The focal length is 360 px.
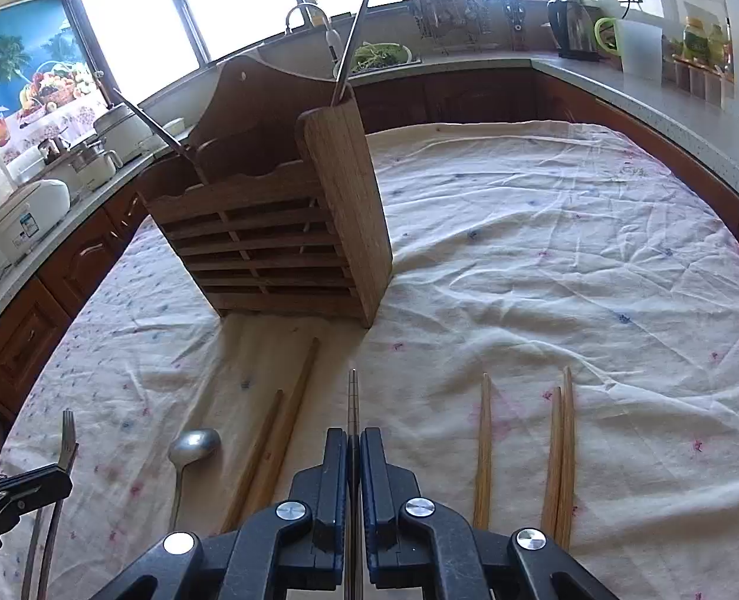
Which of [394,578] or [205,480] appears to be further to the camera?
[205,480]

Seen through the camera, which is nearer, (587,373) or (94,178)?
(587,373)

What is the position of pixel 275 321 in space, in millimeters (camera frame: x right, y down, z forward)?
(-70, 15, 265)

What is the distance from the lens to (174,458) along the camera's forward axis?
7.21 inches

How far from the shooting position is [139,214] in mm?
1160

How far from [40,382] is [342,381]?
0.404 metres

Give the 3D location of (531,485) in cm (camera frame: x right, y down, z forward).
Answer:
(7.6, 8.2, 13.8)

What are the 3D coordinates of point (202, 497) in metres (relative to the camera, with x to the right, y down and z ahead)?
(-0.095, 0.110, 0.167)

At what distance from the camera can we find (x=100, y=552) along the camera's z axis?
0.141m

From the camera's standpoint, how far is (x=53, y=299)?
2.573 feet

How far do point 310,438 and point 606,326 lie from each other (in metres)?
0.189

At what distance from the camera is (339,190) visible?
0.188 meters

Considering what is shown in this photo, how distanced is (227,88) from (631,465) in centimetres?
32.9

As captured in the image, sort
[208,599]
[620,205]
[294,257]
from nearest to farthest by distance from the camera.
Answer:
[208,599]
[294,257]
[620,205]

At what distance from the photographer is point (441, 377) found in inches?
7.70

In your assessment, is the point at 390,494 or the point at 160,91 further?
the point at 160,91

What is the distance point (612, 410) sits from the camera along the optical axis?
0.150 meters

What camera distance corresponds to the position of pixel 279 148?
0.224 m

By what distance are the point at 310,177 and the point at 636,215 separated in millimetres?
288

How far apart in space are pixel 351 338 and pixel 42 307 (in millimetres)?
1064

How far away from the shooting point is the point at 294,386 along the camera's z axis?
0.704ft

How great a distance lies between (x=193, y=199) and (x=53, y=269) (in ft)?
3.351

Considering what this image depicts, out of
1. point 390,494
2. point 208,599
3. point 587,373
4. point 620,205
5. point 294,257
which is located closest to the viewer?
point 208,599
